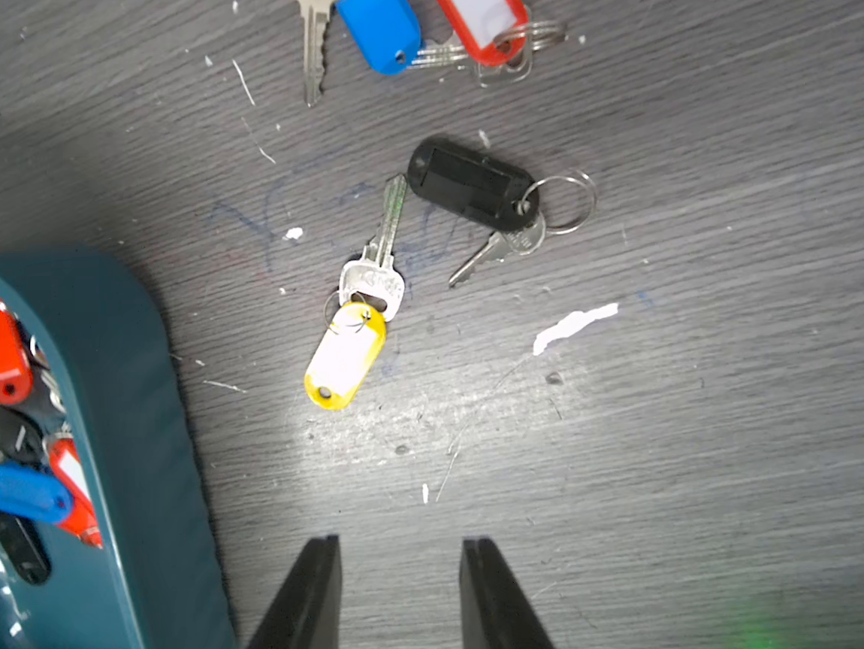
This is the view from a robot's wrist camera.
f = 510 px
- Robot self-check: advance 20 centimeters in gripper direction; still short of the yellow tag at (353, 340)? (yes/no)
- No
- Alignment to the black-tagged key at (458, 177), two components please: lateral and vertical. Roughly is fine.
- Right 1 centimeter and up 4 centimeters
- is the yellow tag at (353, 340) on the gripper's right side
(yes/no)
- No
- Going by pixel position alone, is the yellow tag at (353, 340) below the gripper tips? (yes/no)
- No
